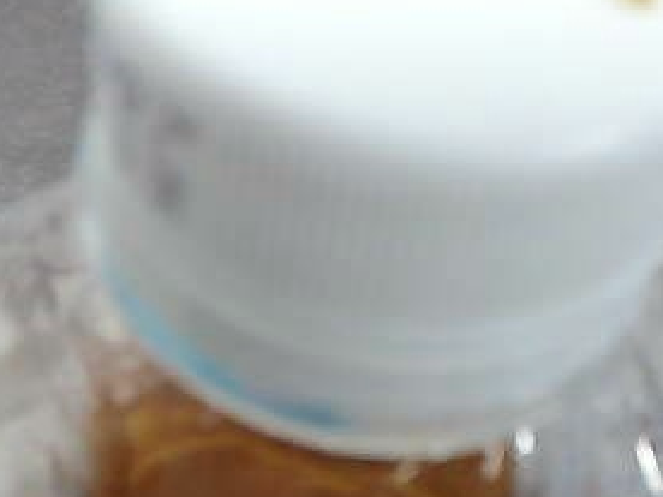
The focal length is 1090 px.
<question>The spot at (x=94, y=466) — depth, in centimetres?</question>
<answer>Estimated at 12.0 cm.</answer>
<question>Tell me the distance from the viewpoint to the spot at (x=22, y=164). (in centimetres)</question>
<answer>The camera is 32.0 cm from the spot at (x=22, y=164).</answer>
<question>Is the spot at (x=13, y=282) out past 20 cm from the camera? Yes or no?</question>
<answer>yes</answer>
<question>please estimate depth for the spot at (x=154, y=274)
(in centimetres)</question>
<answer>Depth: 30.1 cm.</answer>
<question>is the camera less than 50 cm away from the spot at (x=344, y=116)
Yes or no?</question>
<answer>yes</answer>
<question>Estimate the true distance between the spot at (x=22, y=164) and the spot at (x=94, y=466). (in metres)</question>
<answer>About 0.216 m apart.</answer>
